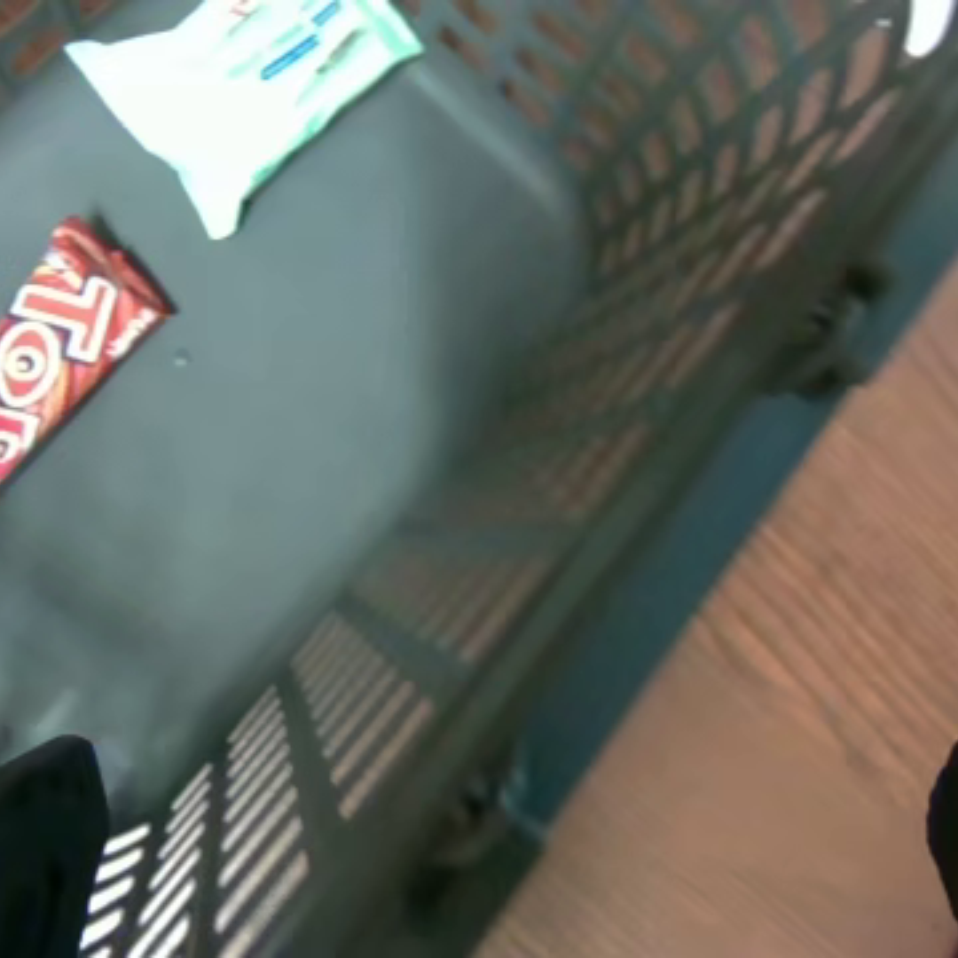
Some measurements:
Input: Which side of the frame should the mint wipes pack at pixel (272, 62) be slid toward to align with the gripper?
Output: right
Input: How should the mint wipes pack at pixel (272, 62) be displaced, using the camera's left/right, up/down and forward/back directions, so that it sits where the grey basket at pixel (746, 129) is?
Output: right by 16.9 centimetres; down by 5.0 centimetres; back by 5.8 centimetres
